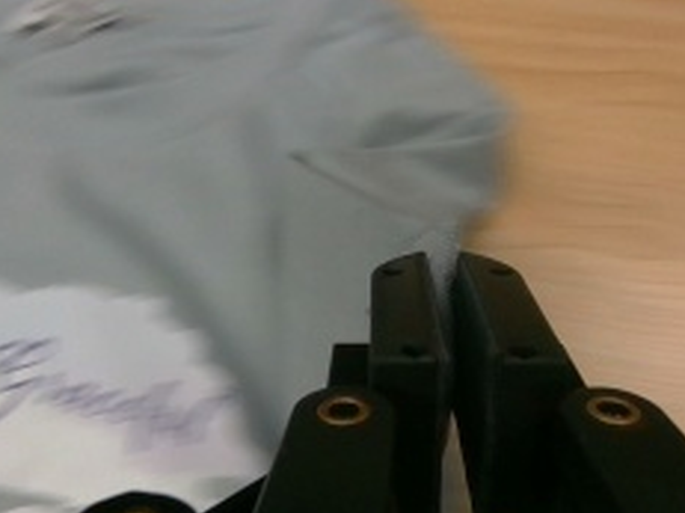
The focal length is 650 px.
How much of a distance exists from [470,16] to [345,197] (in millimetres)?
99

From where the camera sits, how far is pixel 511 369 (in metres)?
0.077

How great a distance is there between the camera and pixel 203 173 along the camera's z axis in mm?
191

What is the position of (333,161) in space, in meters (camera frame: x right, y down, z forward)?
(-0.002, -0.027, 0.186)

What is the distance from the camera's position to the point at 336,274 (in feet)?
0.548

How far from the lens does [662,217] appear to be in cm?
19.1

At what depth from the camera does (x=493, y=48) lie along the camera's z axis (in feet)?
0.736

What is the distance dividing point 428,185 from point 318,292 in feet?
0.144

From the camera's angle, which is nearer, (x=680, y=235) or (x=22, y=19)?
(x=680, y=235)

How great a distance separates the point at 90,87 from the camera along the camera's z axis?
0.739ft

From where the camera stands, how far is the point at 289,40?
23.2cm

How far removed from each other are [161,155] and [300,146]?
4.3cm

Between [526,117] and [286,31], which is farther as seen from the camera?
[286,31]

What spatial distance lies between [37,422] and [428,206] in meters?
0.122

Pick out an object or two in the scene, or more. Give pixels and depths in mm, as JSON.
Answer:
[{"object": "grey t-shirt", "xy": [194, 179], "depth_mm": 191}]

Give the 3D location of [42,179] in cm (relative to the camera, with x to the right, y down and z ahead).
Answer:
(-9.1, -2.3, 20.2)

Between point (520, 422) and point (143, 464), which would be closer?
point (520, 422)

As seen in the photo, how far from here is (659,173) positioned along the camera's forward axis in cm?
19.7
